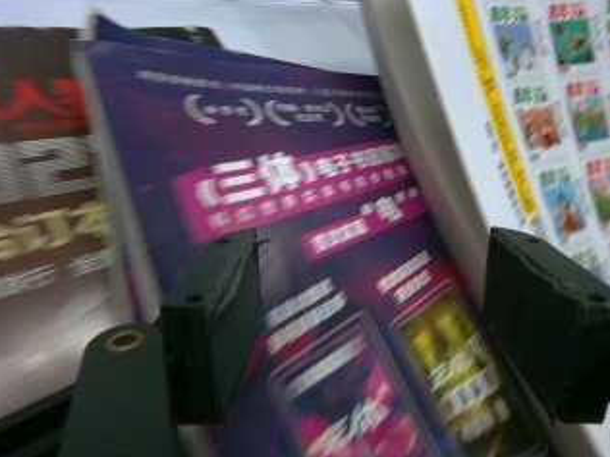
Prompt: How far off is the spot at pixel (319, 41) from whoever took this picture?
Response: Roughly 25.7 centimetres.

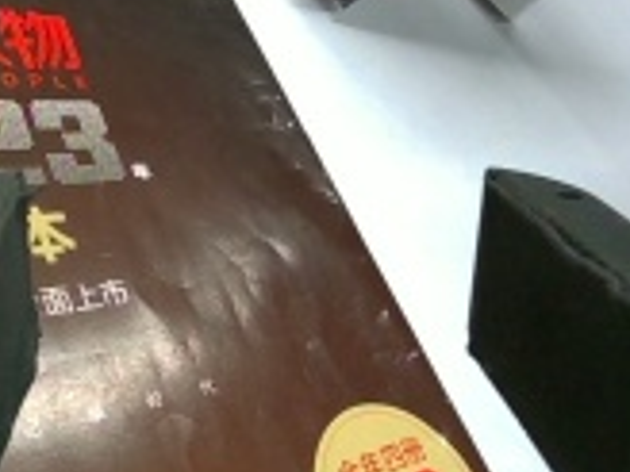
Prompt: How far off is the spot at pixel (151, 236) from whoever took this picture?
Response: Roughly 17.9 centimetres.

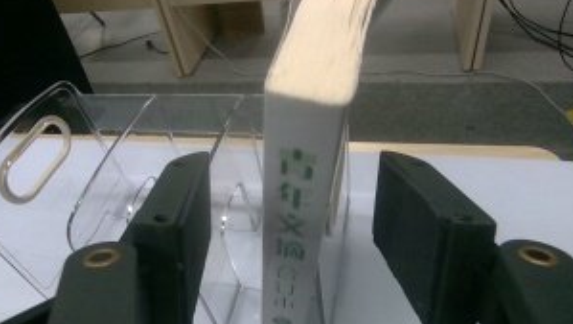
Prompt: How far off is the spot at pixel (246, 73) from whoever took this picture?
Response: Roughly 176.5 centimetres.

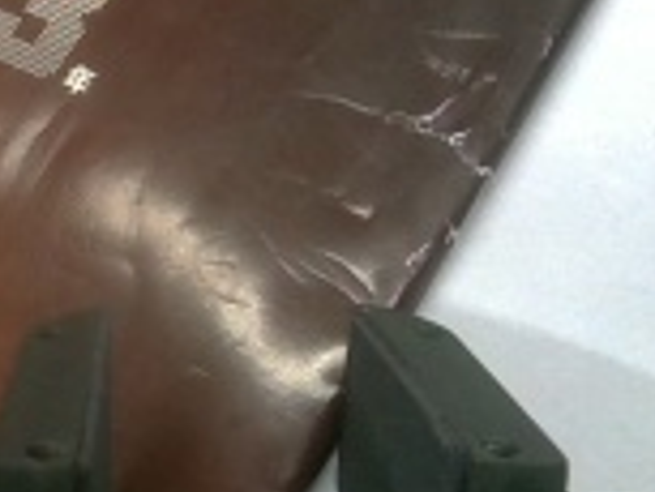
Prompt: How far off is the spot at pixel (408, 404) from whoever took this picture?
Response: Roughly 7.7 centimetres.

